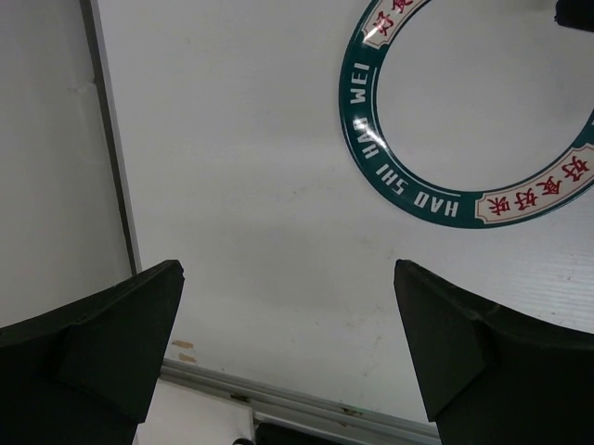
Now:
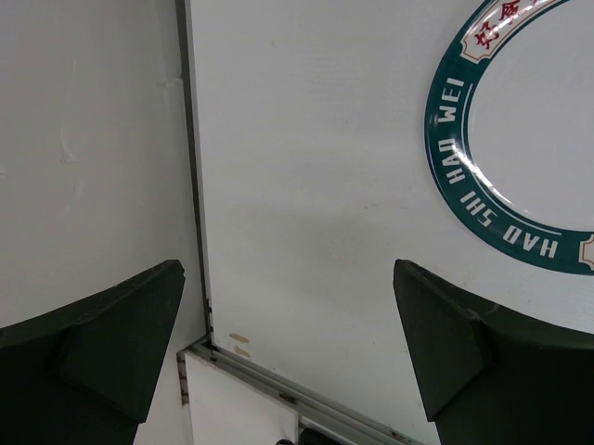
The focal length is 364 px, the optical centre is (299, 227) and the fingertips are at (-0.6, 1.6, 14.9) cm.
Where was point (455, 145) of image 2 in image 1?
[367, 123]
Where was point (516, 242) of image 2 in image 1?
[425, 206]
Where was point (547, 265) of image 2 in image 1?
[450, 223]
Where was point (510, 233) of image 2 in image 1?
[420, 198]
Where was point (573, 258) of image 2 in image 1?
[470, 215]
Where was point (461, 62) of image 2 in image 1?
[365, 48]
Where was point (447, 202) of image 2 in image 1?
[365, 176]
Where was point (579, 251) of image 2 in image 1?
[475, 209]
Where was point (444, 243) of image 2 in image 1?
[366, 215]
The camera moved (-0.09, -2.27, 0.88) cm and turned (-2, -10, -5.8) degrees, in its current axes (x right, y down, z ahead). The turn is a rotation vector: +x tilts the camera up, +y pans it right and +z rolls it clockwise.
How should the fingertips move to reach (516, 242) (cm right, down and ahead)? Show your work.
Same point in image 1: (425, 206)
Lens distortion: small
With the camera's turn undone = (425, 206) rotated by (2, 10, 5.8) degrees = (504, 208)
Disparity in y = 208 − 242 = -34 px
Pixels from centre = 208 − 227 = -19 px
Depth = (focal length × move down − pixels from centre × move ahead) ÷ disparity = (364 × (-2.27) − (-19) × 0.88) ÷ (-34) = (-826.28 − (-16.72)) ÷ (-34) = -809.56 ÷ (-34) = 23.8 cm
Right of the camera = (x − centre x) × depth ÷ focal length = (516 − 299) × 23.8 ÷ 364 = 14.2 cm
Down from the camera = (y − centre y) × depth ÷ focal length = (242 − 227) × 23.8 ÷ 364 = 1.0 cm
Offset = (right, down, depth) − fingertips = (14.2, 1.0, 23.8) − (-0.6, 1.6, 14.9) = (14.8, -0.6, 8.9) cm
Would the fingertips close on that exact spot? no
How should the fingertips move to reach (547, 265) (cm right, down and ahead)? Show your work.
Same point in image 1: (450, 223)
Lens distortion: small
With the camera's turn undone = (450, 223) rotated by (2, 10, 5.8) degrees = (531, 229)
Disparity in y = 229 − 265 = -36 px
Pixels from centre = 229 − 227 = 2 px
Depth = (focal length × move down − pixels from centre × move ahead) ÷ disparity = (364 × (-2.27) − 2 × 0.88) ÷ (-36) = (-826.28 − 1.76) ÷ (-36) = -828.04 ÷ (-36) = 23.0 cm
Right of the camera = (x − centre x) × depth ÷ focal length = (547 − 299) × 23.0 ÷ 364 = 15.7 cm
Down from the camera = (y − centre y) × depth ÷ focal length = (265 − 227) × 23.0 ÷ 364 = 2.4 cm
Offset = (right, down, depth) − fingertips = (15.7, 2.4, 23.0) − (-0.6, 1.6, 14.9) = (16.3, 0.8, 8.1) cm
Would the fingertips close on that exact spot? no
